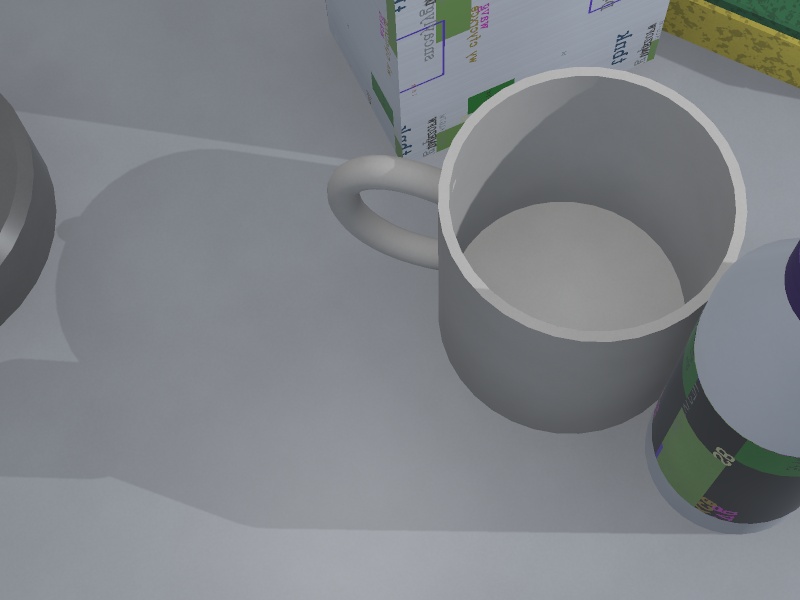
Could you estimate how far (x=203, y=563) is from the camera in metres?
0.40

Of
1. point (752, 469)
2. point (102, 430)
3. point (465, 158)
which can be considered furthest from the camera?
point (102, 430)

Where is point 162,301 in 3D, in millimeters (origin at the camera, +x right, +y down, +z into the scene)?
(-80, 1, 437)

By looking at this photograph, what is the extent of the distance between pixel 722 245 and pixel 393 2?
0.12 metres

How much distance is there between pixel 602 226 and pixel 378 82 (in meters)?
0.09

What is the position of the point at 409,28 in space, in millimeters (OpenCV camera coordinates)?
(3, -79, 379)

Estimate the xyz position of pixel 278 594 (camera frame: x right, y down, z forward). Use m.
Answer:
(-0.037, 0.090, 0.398)

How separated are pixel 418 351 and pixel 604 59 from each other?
12.1 centimetres

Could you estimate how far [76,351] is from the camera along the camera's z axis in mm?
431

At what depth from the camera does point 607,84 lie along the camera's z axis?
372 mm

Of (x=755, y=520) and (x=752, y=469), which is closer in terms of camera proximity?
(x=752, y=469)

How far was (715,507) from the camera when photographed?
38.0cm

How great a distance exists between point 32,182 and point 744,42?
246 mm

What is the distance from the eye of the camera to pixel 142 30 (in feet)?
1.57

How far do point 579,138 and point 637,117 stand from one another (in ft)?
0.08

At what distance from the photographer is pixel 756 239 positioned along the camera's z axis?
43.9cm

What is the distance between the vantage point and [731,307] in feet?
1.02

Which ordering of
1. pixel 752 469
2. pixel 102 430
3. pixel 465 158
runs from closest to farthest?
pixel 752 469
pixel 465 158
pixel 102 430

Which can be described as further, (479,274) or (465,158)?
(479,274)

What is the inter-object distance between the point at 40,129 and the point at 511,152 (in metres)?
0.17

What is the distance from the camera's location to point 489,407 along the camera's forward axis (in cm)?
41.9

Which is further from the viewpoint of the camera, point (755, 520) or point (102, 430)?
point (102, 430)

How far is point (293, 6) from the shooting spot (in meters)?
0.48
